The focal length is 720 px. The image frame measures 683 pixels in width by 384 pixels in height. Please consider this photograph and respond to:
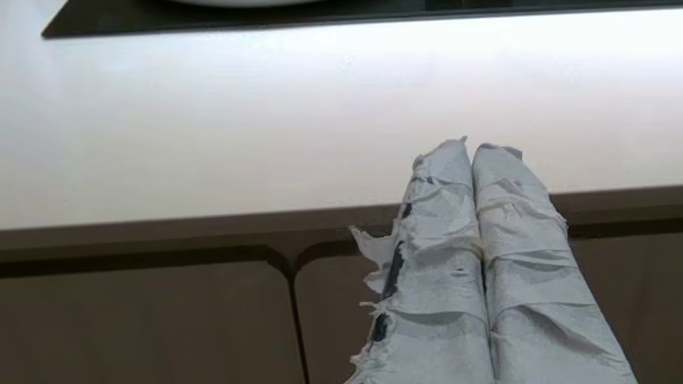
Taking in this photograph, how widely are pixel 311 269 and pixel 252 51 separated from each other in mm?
226

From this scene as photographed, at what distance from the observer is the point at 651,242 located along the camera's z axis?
1.421ft

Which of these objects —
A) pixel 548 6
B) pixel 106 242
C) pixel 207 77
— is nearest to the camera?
pixel 106 242

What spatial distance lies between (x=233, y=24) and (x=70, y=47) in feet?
0.438

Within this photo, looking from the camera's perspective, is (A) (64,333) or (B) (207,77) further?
(B) (207,77)

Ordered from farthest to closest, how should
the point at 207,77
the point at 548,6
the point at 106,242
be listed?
the point at 548,6, the point at 207,77, the point at 106,242

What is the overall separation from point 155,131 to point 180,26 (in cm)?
17.2

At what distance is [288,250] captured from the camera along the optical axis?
44.2 cm

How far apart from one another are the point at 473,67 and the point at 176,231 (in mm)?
259

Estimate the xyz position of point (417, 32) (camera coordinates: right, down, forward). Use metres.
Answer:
(0.064, -0.132, 0.598)

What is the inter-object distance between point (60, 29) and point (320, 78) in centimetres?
25.6

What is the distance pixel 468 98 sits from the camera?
1.658 feet

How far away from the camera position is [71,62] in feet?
1.950

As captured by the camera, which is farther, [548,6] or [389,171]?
[548,6]

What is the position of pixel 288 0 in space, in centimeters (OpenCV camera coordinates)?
(-4.4, -16.7, 64.0)

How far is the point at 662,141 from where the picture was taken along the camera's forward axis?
0.447 metres

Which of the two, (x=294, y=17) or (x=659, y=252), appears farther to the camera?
(x=294, y=17)

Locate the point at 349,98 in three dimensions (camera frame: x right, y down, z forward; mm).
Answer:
(7, -66, 515)

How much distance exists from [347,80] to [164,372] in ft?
0.791

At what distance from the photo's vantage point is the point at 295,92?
52.9 centimetres

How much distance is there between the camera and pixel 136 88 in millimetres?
551

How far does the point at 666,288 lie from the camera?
1.496ft

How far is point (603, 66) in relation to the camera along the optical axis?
533 mm
